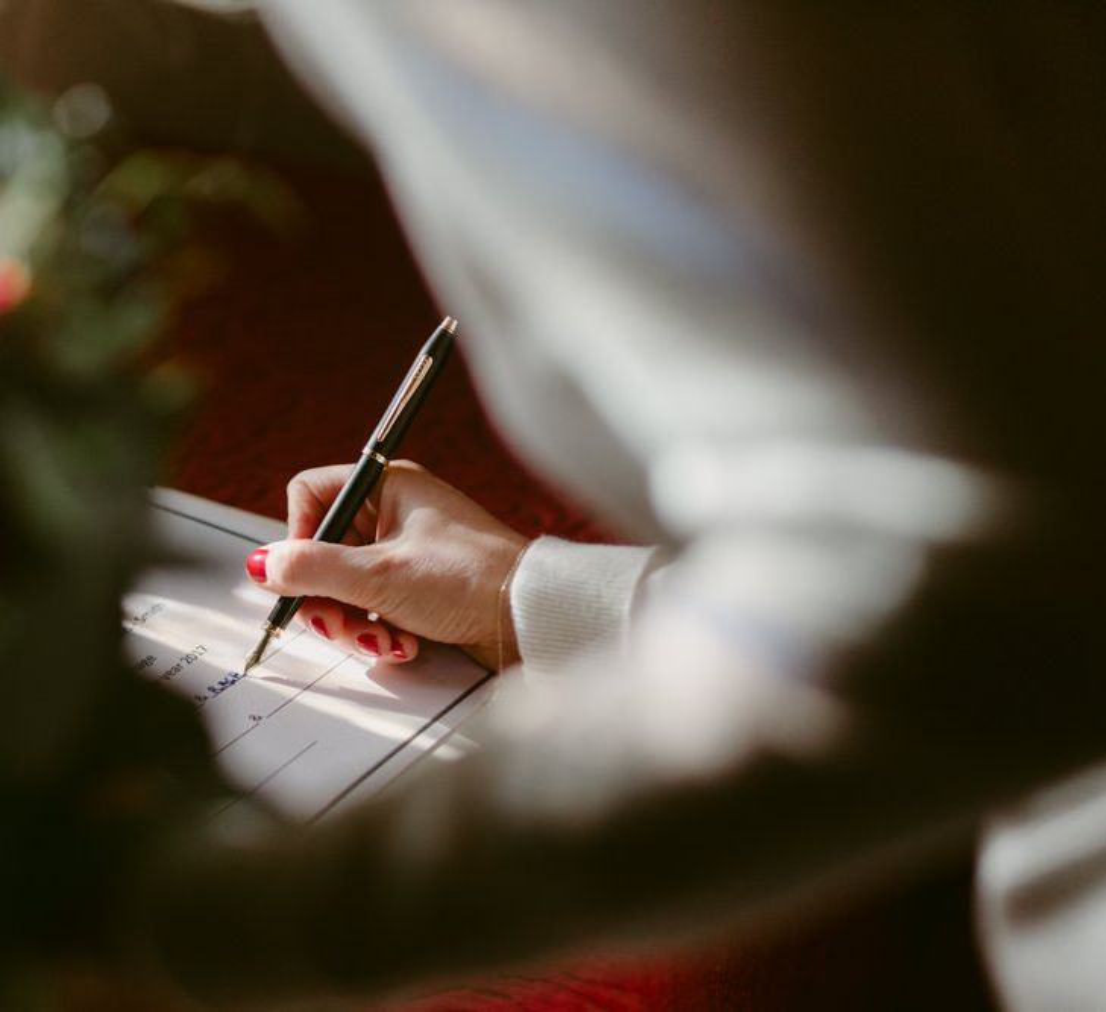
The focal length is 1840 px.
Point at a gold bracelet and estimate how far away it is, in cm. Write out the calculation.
Location: (505, 604)
Edges: (496, 672), (527, 542)
Apparent size = sqrt((527 - 496)^2 + (672 - 542)^2) = 134 px
Real size: about 4.3 cm
Depth = focal length * real size / apparent size = 1840 * 4.3 / 134 = 59.0 cm
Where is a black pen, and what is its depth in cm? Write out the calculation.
Location: (370, 465)
Edges: (243, 674), (452, 319)
Apparent size = sqrt((452 - 243)^2 + (674 - 319)^2) = 412 px
Real size: about 14.0 cm
Depth = focal length * real size / apparent size = 1840 * 14.0 / 412 = 62.5 cm
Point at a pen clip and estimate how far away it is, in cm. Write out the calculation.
Location: (401, 399)
Edges: (367, 451), (428, 355)
Apparent size = sqrt((428 - 367)^2 + (451 - 355)^2) = 114 px
Real size: about 3.9 cm
Depth = focal length * real size / apparent size = 1840 * 3.9 / 114 = 62.9 cm
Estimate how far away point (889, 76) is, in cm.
38.0
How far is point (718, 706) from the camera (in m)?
0.384
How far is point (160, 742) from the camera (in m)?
0.342
